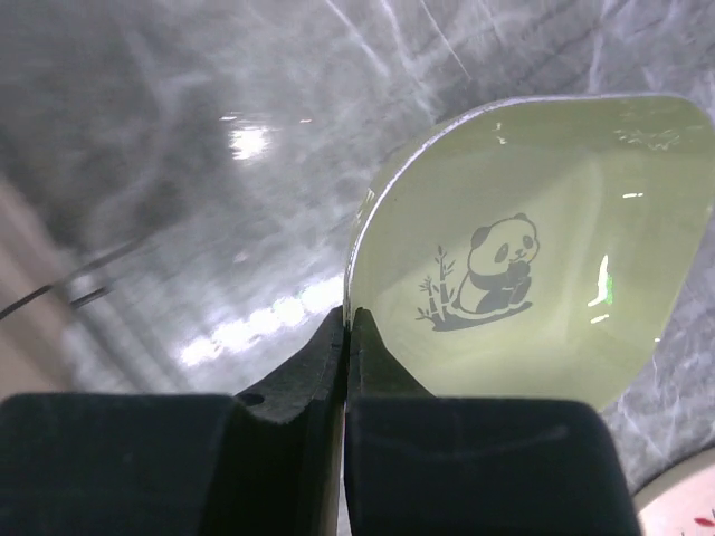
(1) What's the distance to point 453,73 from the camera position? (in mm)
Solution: It's 171 millimetres away.
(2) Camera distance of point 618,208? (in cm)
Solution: Approximately 18.3 centimetres.
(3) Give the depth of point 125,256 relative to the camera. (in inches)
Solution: Somewhere near 8.1 inches.
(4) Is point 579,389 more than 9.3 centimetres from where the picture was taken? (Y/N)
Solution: Y.
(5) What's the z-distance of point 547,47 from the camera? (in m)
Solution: About 0.167 metres.
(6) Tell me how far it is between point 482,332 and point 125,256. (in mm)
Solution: Estimated: 170 millimetres.
